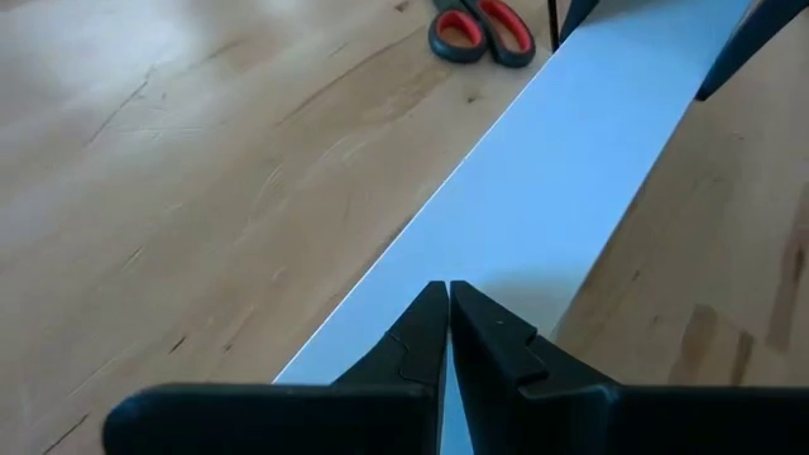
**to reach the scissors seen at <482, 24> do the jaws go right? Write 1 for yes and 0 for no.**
1

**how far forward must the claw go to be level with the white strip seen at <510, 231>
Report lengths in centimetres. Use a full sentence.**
The approach depth from the fingertips to the white strip seen at <510, 231> is about 1.4 cm.

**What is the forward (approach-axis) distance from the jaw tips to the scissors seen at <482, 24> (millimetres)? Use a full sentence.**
Moving straight along its axis, the tool tip reaches the level of the scissors seen at <482, 24> after 216 mm.

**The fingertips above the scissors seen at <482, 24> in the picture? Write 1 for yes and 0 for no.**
0.

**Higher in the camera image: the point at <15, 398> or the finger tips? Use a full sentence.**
In the camera image, the finger tips appear higher than the point at <15, 398>.

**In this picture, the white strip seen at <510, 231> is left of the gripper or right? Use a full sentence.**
To line up with the white strip seen at <510, 231>, the gripper must shift right.

